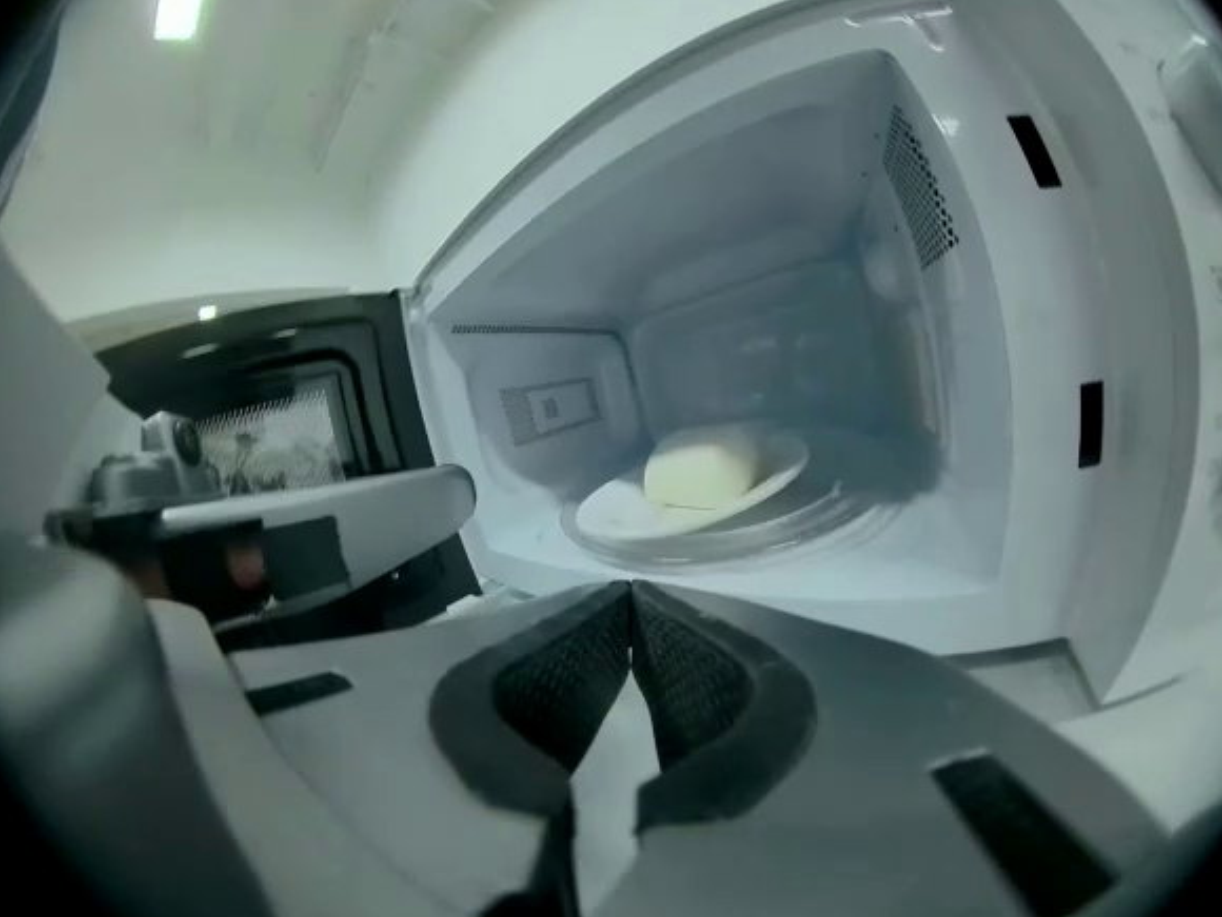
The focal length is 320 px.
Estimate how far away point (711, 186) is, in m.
0.13
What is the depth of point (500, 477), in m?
0.24
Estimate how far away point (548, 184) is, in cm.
11.6
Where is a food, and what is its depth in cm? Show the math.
Pixel: (700, 466)
Edges: (645, 467), (759, 467)
Apparent size = 759 - 645 = 114 px
Actual size ≈ 6.8 cm
Depth = focal length × actual size / apparent size = 320 × 6.8 / 114 = 19.1 cm
